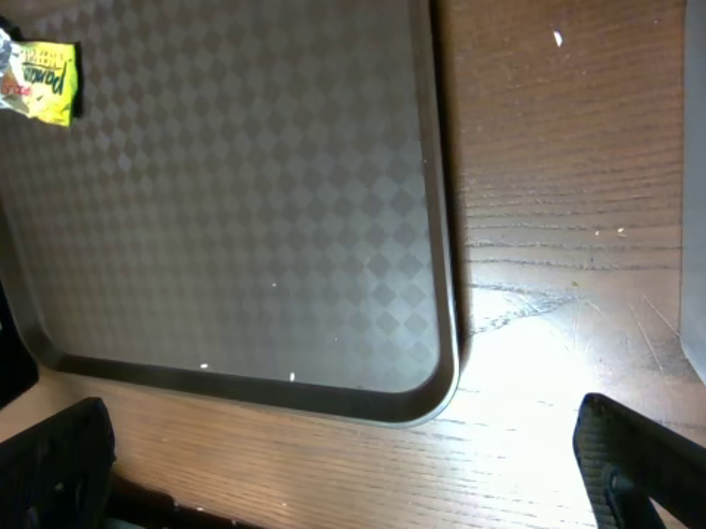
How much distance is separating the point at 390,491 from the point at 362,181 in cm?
20.8

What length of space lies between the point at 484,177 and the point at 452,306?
70mm

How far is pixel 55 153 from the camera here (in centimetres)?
36.2

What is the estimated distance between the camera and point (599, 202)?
225mm

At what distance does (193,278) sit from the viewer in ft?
1.115

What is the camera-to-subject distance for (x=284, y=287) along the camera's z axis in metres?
0.309

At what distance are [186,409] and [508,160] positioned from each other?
31.2 centimetres

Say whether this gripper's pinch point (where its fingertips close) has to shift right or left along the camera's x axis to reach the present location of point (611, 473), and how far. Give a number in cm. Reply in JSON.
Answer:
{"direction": "right", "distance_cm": 5.0}

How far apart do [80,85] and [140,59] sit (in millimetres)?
63

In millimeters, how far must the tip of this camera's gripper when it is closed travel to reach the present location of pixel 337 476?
272

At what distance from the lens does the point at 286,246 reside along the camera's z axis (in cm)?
30.0

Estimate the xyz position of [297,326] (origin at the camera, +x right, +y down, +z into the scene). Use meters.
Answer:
(-0.037, 0.041, 0.314)

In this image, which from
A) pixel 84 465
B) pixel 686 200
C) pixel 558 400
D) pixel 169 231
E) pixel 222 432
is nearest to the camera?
pixel 84 465

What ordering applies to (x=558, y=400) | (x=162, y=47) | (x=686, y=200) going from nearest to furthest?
(x=686, y=200) → (x=558, y=400) → (x=162, y=47)

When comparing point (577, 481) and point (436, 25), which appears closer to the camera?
point (436, 25)

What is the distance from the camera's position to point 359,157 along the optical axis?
0.867 feet

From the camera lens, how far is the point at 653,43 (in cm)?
20.0

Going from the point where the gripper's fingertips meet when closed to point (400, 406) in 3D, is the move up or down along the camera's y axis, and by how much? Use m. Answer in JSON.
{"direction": "down", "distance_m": 0.052}

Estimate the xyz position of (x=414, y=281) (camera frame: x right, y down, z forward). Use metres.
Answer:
(0.034, 0.010, 0.272)

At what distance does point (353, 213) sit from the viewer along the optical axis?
0.902 feet

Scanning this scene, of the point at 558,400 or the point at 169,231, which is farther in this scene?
the point at 169,231

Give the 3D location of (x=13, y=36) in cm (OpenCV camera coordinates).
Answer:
(-25.3, -17.1, 34.1)

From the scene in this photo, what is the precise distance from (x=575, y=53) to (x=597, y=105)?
25 mm

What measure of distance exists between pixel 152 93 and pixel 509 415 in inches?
11.79

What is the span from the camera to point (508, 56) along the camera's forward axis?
0.223 meters

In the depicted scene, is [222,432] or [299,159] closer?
[299,159]

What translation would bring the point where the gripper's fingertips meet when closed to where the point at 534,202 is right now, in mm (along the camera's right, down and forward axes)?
(93, -65, 142)
